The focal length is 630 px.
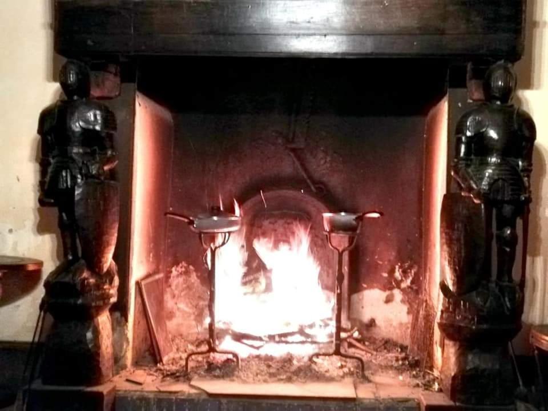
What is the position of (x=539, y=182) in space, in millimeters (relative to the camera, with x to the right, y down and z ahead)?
(1012, -86, 2385)

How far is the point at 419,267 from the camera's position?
252cm

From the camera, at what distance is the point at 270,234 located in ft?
8.41

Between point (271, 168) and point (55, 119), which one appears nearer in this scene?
point (55, 119)

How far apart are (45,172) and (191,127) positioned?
70 centimetres

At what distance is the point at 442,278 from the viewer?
211cm

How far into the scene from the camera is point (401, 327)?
2537mm

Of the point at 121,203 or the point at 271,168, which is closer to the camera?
the point at 121,203

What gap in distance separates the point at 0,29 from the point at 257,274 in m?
1.42

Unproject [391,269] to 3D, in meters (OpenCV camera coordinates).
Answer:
(0.48, 0.26, 2.55)

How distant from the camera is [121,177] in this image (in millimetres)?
2205

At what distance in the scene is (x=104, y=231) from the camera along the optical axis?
202 cm

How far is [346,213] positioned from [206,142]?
2.34 feet

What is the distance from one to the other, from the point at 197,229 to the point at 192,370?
1.65 ft

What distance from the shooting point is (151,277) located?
7.92 ft

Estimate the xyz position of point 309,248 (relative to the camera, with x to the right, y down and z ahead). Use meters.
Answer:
(0.14, 0.18, 2.58)

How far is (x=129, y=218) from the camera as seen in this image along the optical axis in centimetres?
221

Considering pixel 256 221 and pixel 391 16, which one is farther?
pixel 256 221

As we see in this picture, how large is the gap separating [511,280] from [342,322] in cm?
77

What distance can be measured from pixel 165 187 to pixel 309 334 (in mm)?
832

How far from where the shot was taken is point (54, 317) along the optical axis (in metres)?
2.03
